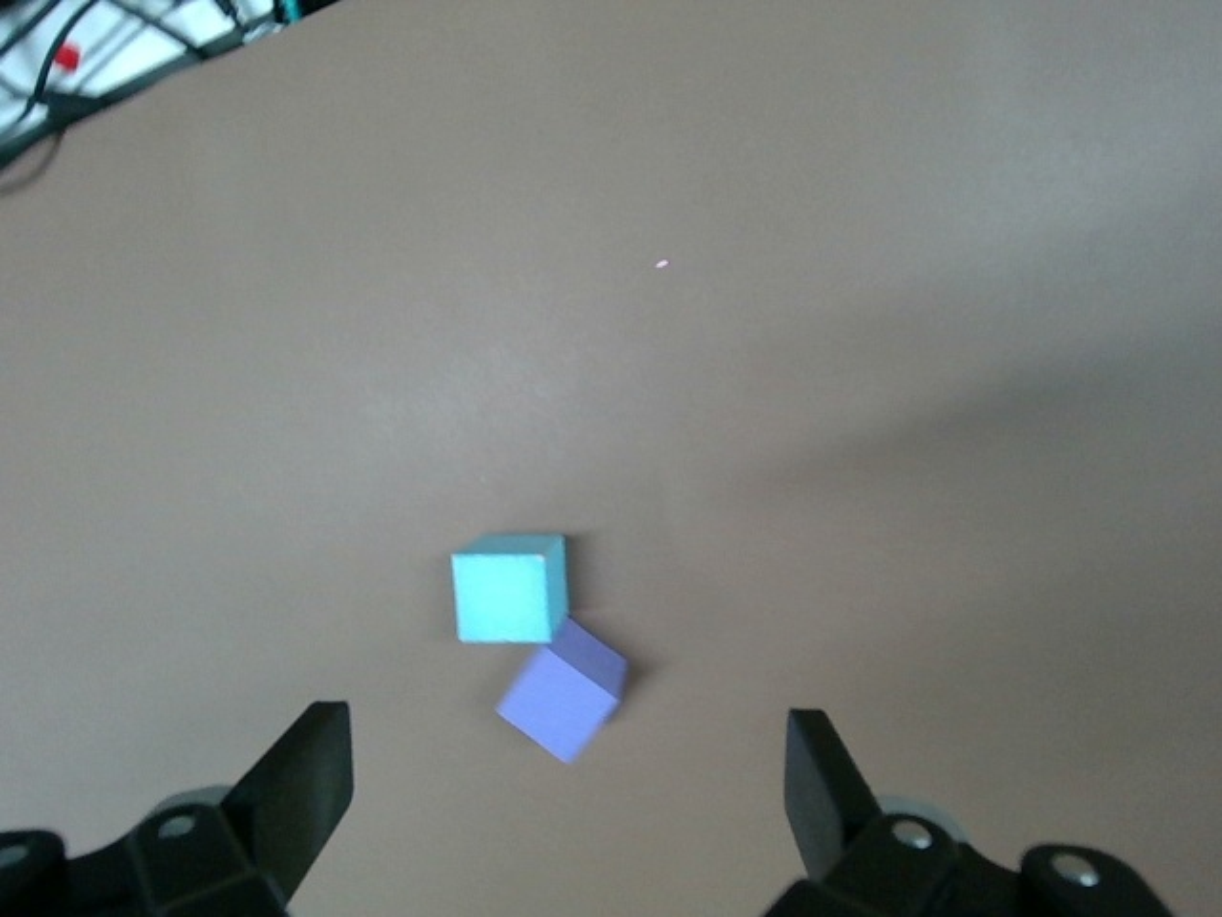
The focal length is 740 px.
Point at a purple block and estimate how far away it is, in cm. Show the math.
Position in the image: (566, 692)
Endpoints: (532, 739), (601, 645)
Span in the image = √((601 - 532)² + (739 - 645)²) = 117 px
Physical span ≈ 7.8 cm
Depth = focal length × physical span / span in the image = 740 × 7.8 / 117 = 49.3 cm
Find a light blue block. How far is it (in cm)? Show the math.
Position in the image: (510, 583)
Endpoints: (455, 589), (566, 589)
Span in the image = 566 - 455 = 111 px
Physical span ≈ 7.6 cm
Depth = focal length × physical span / span in the image = 740 × 7.6 / 111 = 50.7 cm
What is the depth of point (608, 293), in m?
0.505
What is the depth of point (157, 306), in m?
0.547
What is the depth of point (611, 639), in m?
0.540
